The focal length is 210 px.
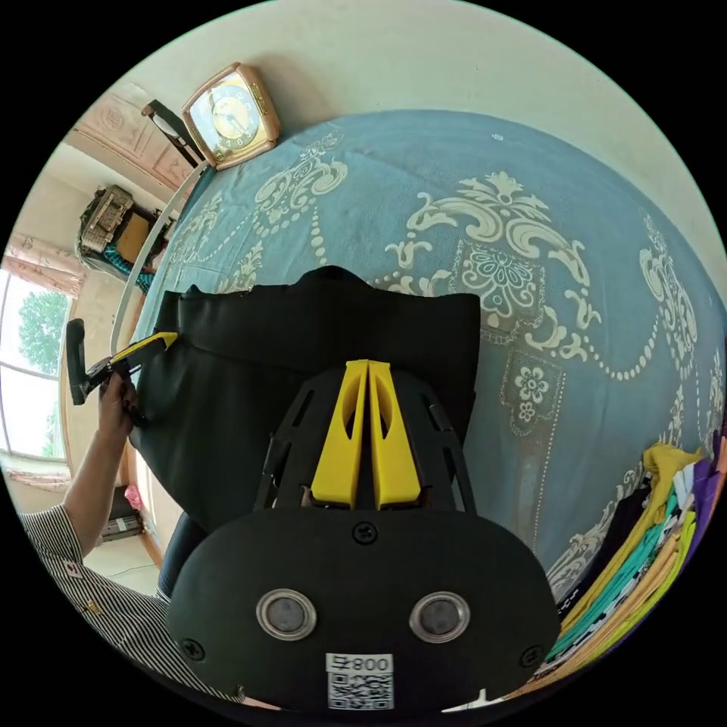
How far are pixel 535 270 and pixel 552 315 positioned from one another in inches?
2.43

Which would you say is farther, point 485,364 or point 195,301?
point 195,301

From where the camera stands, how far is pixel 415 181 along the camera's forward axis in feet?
0.848

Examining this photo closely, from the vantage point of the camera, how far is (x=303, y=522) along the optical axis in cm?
4.5

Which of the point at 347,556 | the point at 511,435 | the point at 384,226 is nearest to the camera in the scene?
the point at 347,556

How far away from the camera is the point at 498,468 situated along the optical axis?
18.9 centimetres

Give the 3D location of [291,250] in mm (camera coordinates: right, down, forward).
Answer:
(-129, -199, 314)

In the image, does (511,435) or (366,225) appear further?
(366,225)

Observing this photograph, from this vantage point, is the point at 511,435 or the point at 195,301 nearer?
the point at 511,435

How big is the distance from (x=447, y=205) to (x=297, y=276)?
0.248 meters

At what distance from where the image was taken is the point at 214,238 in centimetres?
41.5

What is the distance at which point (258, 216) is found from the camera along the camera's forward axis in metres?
0.366

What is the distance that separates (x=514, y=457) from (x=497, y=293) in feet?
0.615

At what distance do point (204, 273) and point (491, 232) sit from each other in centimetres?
59.3

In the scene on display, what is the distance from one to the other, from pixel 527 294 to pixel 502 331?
0.207 feet

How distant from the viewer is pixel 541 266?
0.199m

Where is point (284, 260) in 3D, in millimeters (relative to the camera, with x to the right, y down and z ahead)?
(-140, -180, 315)

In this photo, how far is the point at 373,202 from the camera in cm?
27.8

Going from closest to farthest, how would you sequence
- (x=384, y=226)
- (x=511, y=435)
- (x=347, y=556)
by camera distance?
1. (x=347, y=556)
2. (x=511, y=435)
3. (x=384, y=226)

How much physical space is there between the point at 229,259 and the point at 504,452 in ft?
1.909

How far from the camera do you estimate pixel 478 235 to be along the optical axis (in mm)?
227

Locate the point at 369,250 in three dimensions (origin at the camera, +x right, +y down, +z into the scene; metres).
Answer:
(0.003, -0.164, 0.271)

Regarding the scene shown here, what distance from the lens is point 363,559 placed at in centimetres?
3.8
